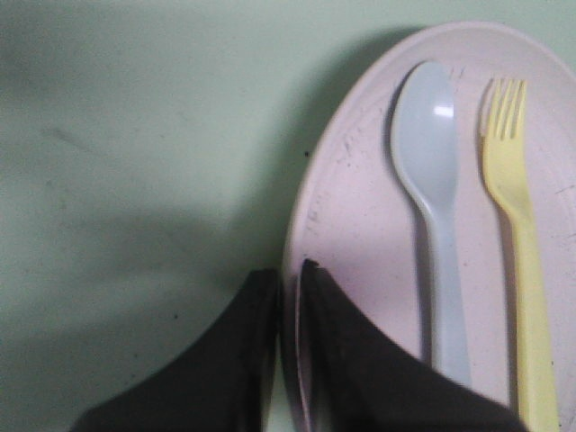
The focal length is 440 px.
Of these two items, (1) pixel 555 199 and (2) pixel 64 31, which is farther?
(1) pixel 555 199

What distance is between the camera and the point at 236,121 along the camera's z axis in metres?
0.138

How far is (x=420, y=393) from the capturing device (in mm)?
63

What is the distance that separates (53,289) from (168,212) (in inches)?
1.32

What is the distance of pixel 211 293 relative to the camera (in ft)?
0.422

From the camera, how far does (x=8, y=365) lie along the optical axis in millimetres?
102

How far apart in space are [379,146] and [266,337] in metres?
0.089

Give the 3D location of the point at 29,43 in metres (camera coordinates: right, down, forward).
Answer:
(-0.064, -0.038, 0.110)

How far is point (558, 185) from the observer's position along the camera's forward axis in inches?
8.29

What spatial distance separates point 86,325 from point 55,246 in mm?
21

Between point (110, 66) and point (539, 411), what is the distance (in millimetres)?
202

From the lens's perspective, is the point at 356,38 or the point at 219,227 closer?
the point at 219,227

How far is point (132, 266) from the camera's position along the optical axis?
0.387 feet

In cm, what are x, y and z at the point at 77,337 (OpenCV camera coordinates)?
(-5.2, 3.5, 11.0)

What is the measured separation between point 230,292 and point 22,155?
6.5 cm

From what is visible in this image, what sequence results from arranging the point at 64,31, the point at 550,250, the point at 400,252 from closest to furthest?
the point at 64,31 → the point at 400,252 → the point at 550,250

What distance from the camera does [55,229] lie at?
11.0 cm

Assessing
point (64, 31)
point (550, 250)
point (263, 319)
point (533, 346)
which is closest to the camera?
point (263, 319)

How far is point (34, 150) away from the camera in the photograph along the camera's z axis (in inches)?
4.29

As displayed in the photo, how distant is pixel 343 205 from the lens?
0.150 meters

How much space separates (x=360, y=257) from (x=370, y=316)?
20 mm

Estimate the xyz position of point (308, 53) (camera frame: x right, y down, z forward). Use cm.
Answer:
(0.7, -5.0, 15.4)
